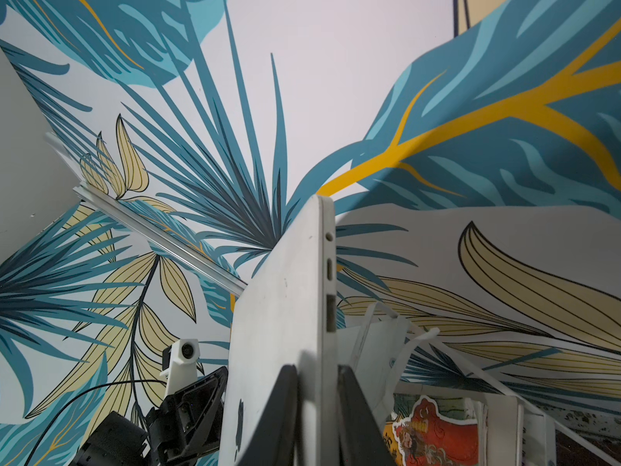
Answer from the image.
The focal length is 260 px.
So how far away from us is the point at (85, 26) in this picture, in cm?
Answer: 27.1 cm
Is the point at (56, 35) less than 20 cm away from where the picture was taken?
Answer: No
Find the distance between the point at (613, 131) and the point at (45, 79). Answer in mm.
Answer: 622 mm
